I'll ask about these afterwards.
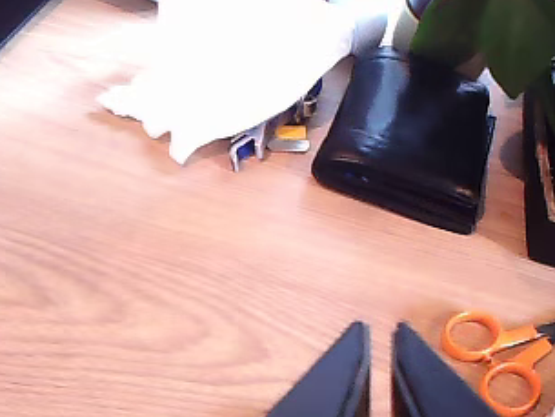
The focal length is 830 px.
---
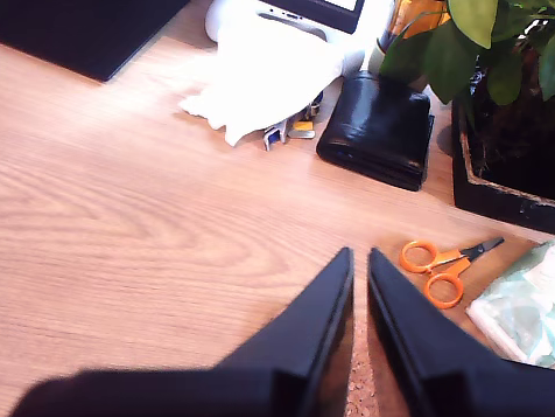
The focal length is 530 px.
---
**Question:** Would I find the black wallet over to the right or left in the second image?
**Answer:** right

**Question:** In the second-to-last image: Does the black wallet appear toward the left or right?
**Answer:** right

